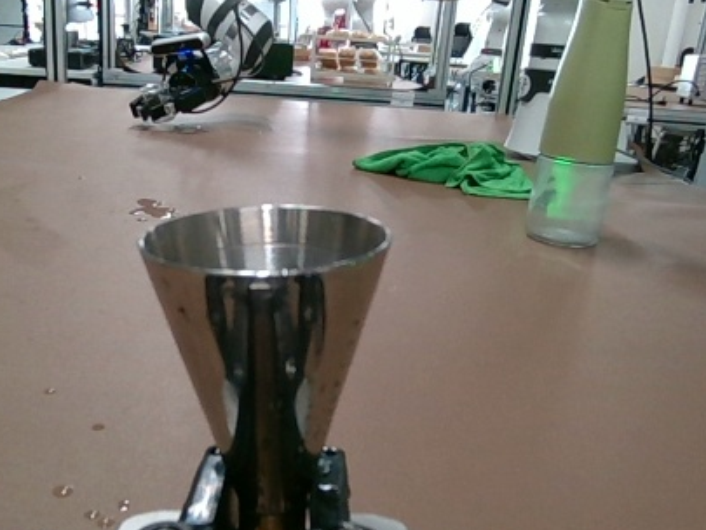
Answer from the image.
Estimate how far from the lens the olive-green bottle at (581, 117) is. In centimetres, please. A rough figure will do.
Estimated at 63 cm.
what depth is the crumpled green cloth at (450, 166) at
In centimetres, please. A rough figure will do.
Estimated at 91 cm.
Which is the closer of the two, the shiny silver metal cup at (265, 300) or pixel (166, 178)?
The nearer one is the shiny silver metal cup at (265, 300).
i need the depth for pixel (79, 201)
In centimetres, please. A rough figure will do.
Pixel (79, 201) sits about 67 cm away.
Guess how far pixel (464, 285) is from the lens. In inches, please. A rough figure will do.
That's 21 in.
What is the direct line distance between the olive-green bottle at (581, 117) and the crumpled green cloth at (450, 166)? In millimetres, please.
Roughly 290 mm.
